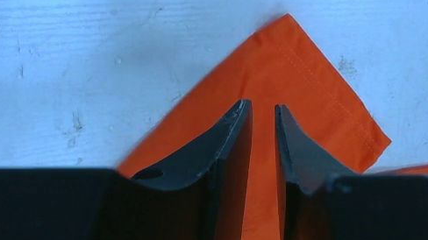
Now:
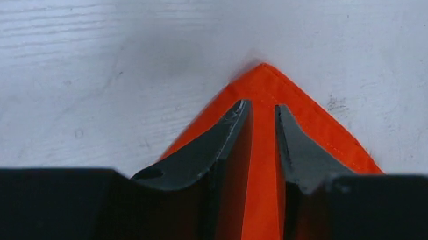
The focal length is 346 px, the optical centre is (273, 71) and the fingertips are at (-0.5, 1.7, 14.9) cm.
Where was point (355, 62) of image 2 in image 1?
[365, 28]
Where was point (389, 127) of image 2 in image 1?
[391, 94]
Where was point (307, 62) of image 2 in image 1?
[323, 22]
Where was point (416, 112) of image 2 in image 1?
[415, 83]
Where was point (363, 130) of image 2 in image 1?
[368, 93]
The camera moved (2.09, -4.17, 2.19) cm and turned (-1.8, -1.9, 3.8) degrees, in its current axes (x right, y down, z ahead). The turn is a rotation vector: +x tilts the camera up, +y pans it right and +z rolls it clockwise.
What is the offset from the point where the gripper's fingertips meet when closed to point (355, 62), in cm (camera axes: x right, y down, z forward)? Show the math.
Same point in image 1: (365, 28)
Lens distortion: small
Without the rotation = (365, 28) rotated by (1.8, 1.9, -3.8) degrees = (374, 10)
Parallax in y = 10 − 62 = -52 px
Pixels from centre = 10 − 71 = -61 px
Depth = (focal length × move down − pixels from centre × move ahead) / parallax = (346 × (-4.17) − (-61) × 2.19) / (-52) = (-1442.82 − (-133.59)) / (-52) = -1309.23 / (-52) = 25.2 cm
Right of the camera = (x − centre x) × depth / focal length = (355 − 273) × 25.2 / 346 = 6.0 cm
Down from the camera = (y − centre y) × depth / focal length = (62 − 71) × 25.2 / 346 = -0.7 cm
Offset = (right, down, depth) − fingertips = (6.0, -0.7, 25.2) − (-0.5, 1.7, 14.9) = (6.5, -2.4, 10.3) cm
If I closed now, would that point be between the fingertips? no
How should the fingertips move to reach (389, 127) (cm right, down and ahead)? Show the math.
Same point in image 1: (391, 94)
Lens distortion: small
Without the rotation = (391, 94) rotated by (1.8, 1.9, -3.8) degrees = (405, 75)
Parallax in y = 75 − 127 = -52 px
Pixels from centre = 75 − 71 = 4 px
Depth = (focal length × move down − pixels from centre × move ahead) / parallax = (346 × (-4.17) − 4 × 2.19) / (-52) = (-1442.82 − 8.76) / (-52) = -1451.58 / (-52) = 27.9 cm
Right of the camera = (x − centre x) × depth / focal length = (389 − 273) × 27.9 / 346 = 9.4 cm
Down from the camera = (y − centre y) × depth / focal length = (127 − 71) × 27.9 / 346 = 4.5 cm
Offset = (right, down, depth) − fingertips = (9.4, 4.5, 27.9) − (-0.5, 1.7, 14.9) = (9.9, 2.8, 13.0) cm
If I closed now, would that point be between the fingertips? no
